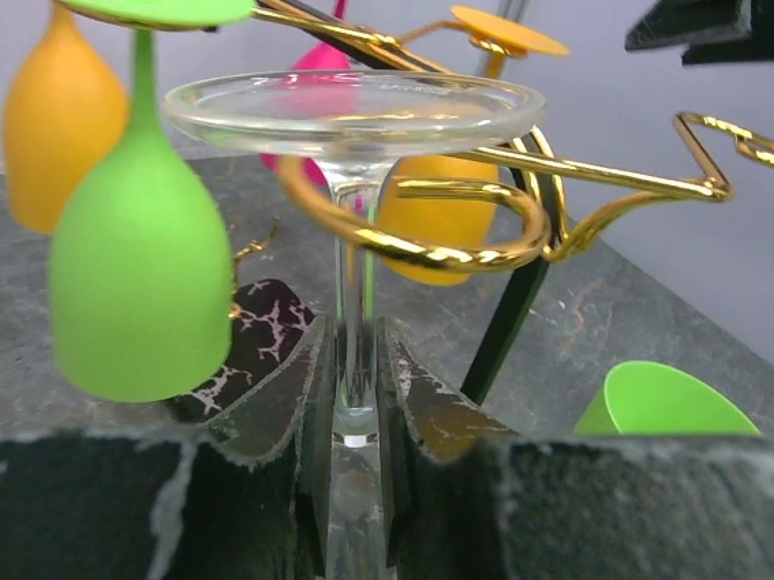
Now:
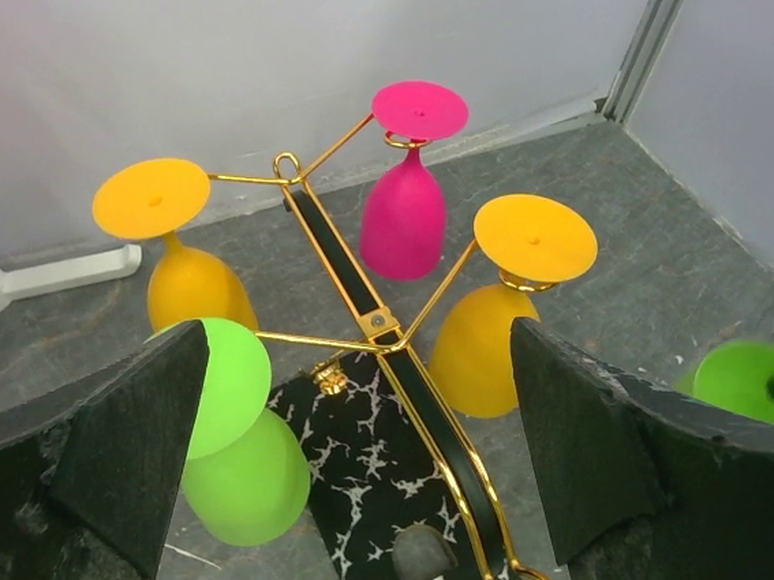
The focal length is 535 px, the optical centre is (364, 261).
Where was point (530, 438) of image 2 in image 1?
on the gripper
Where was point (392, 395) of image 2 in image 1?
[289, 321]
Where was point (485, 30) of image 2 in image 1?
[364, 15]
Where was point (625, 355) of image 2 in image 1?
hidden
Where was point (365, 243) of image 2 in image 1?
hidden
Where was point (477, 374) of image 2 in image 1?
[418, 208]
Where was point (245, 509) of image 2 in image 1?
[155, 271]
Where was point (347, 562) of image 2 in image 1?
hidden
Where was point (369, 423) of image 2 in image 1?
[264, 348]
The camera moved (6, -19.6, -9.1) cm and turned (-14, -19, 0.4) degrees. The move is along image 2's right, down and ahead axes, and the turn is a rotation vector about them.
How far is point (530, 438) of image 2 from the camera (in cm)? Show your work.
Same point in image 1: it moves with the camera, so can't triangulate
Depth ~ 13.1 cm
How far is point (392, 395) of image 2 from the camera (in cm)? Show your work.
Same point in image 1: (289, 321)
Lens distortion: small
With the camera's turn undone = (289, 321) rotated by (14, 19, -0.4) degrees = (469, 188)
Shift in y = 188 - 395 = -207 px
Pixels from centre = 188 - 261 = -73 px
Depth = (focal length * move down - pixels from centre * move ahead) / shift = (535 * (-19.6) - (-73) * (-9.1)) / (-207) = (-10486 - 664.3) / (-207) = -11150.3 / (-207) = 53.9 cm
